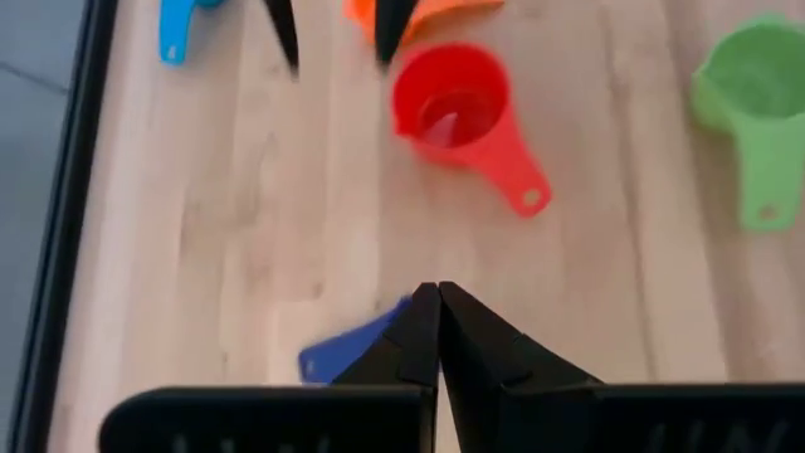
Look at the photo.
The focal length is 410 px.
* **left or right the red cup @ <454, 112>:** right
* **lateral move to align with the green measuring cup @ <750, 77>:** right: 23.4 cm
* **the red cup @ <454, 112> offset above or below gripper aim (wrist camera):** up: 3.2 cm
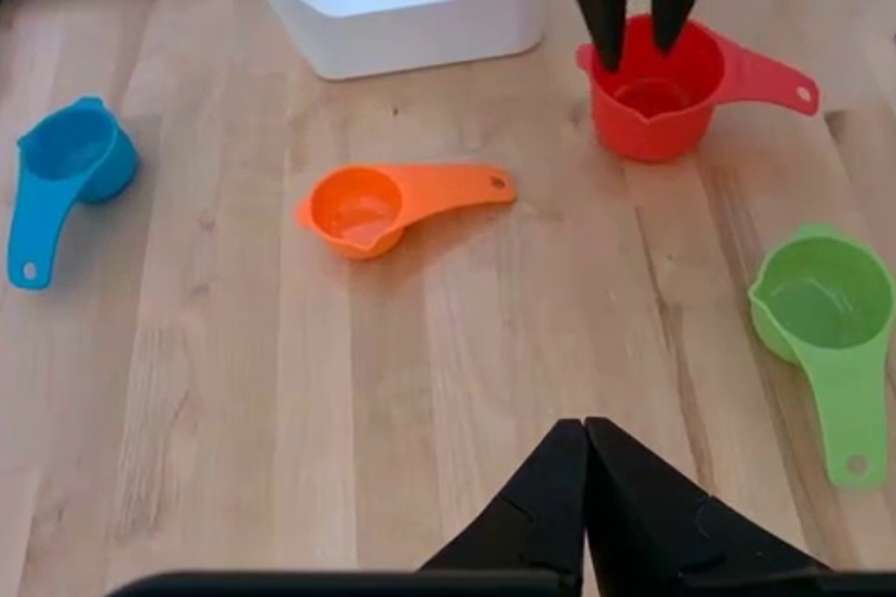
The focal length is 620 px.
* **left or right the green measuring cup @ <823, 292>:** right
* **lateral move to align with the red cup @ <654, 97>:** right: 7.0 cm
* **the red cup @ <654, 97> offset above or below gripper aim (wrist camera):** up: 7.3 cm
